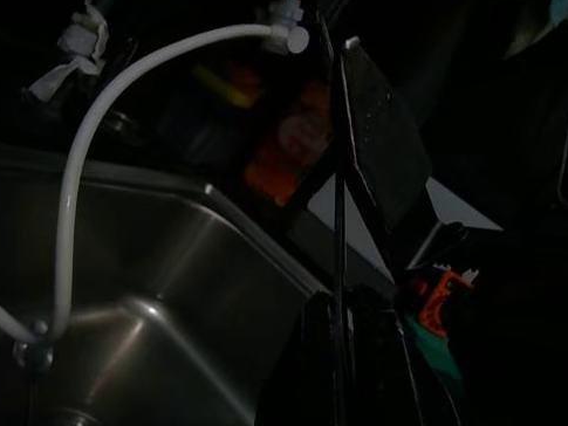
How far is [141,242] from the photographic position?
590 millimetres

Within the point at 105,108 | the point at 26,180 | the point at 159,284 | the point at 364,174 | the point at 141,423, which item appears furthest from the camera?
the point at 159,284

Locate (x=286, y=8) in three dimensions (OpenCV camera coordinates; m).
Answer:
(0.003, -0.211, 0.484)

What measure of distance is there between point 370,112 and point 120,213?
18.53 inches

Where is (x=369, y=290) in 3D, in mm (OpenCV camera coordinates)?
(18, 17, 99)

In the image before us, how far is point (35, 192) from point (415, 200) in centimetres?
40.5

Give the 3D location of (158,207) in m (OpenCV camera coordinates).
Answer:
(-0.155, -0.006, 0.590)

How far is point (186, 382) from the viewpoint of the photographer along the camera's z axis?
594 millimetres

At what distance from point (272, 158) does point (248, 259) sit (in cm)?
16.5

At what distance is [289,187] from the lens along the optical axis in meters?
0.726

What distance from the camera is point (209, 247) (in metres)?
0.637

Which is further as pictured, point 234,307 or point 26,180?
point 234,307

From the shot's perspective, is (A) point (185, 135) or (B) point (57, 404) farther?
(A) point (185, 135)

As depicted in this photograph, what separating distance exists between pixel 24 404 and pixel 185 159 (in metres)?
0.348

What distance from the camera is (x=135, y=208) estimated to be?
559 mm

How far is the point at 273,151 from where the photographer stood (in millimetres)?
709

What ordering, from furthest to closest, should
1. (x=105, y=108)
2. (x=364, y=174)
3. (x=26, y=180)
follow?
(x=26, y=180) → (x=105, y=108) → (x=364, y=174)

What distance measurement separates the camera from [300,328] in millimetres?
88

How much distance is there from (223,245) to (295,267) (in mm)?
102

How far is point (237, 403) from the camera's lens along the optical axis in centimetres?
60.6

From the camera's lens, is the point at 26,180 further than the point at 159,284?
No

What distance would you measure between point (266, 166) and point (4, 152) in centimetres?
36.9

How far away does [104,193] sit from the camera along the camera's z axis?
1.683 ft
